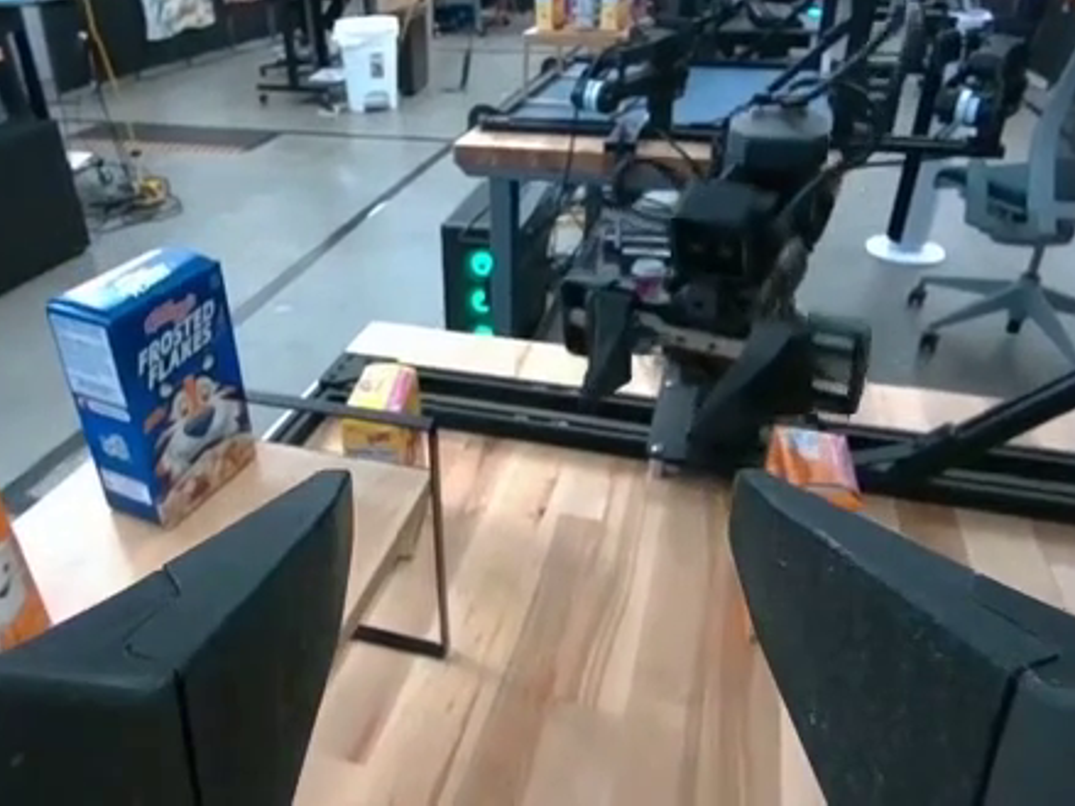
Does the small blue cardboard cereal box near (140, 324) appear to the left or to the right of the yellow box near (380, 388) in the frame?
(A) right
(B) left
Answer:
B
Against the yellow box near (380, 388), is the small blue cardboard cereal box near (140, 324) farther from or nearer to the camera? Choose farther or closer.
(A) farther
(B) closer
Answer:
B
Is the measured width of the small blue cardboard cereal box near (140, 324) above 3.3 centimetres?
(A) Yes
(B) No
Answer:
A
